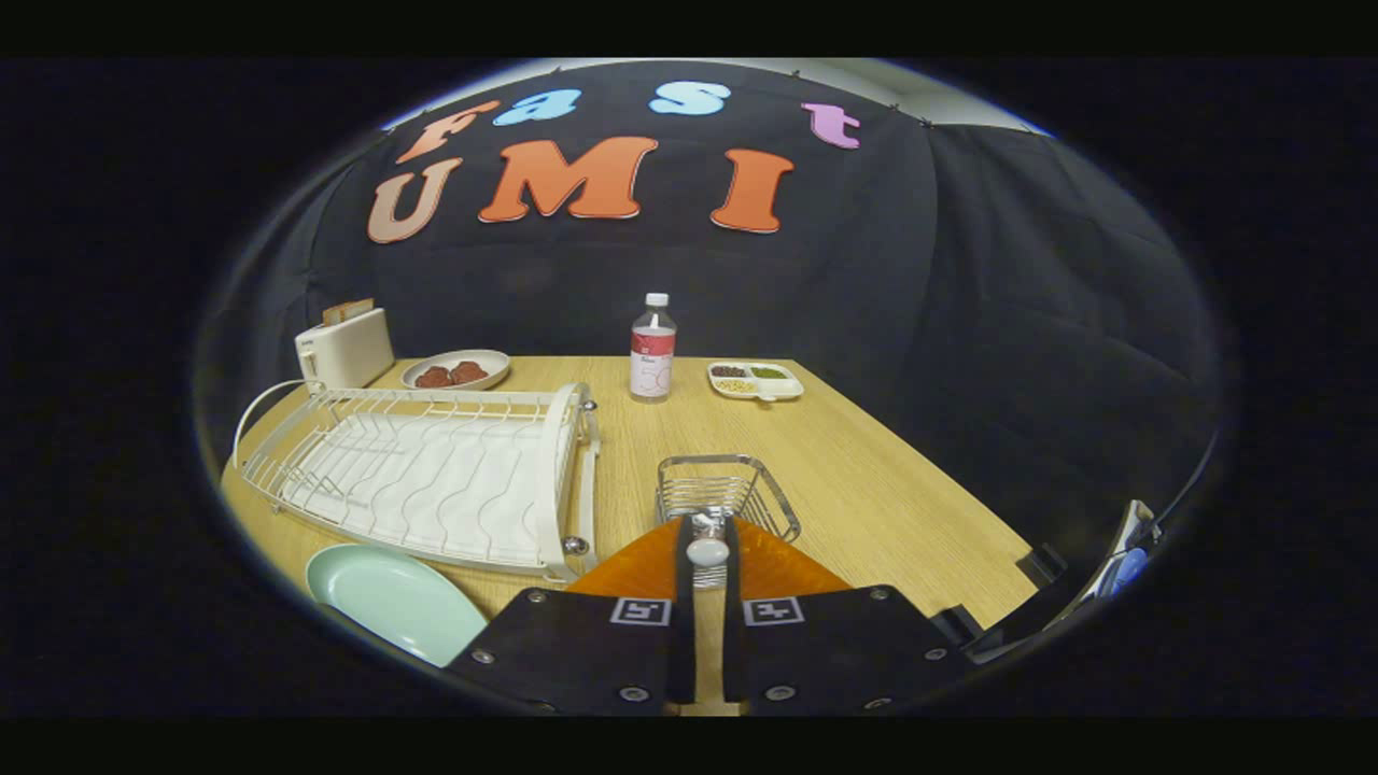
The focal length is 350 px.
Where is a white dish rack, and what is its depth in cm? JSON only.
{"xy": [427, 471], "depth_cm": 29.3}
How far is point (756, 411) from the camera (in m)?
0.522
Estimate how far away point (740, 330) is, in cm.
79.8
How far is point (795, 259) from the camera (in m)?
0.726
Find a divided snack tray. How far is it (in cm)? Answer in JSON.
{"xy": [772, 389], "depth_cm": 57.9}
